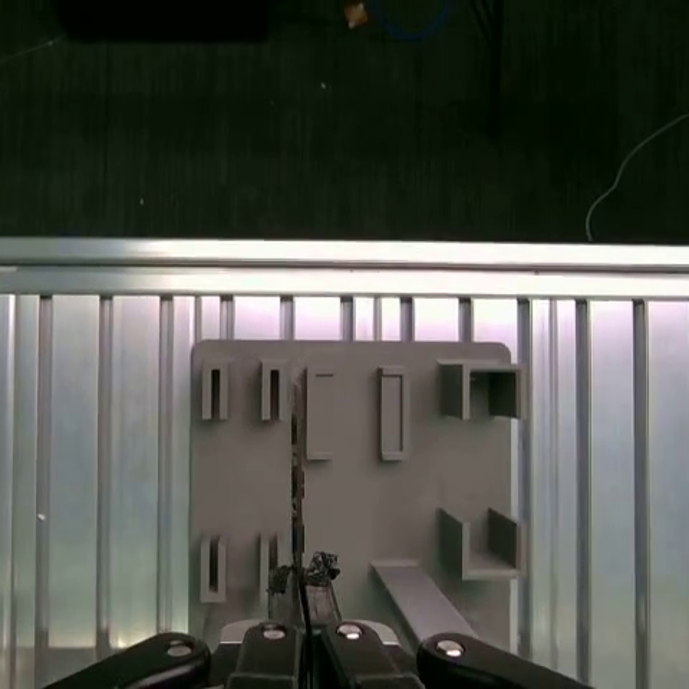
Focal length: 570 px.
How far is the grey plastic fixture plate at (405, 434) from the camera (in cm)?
37.0
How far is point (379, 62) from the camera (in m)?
1.210
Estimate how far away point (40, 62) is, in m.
1.184
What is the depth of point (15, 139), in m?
1.178
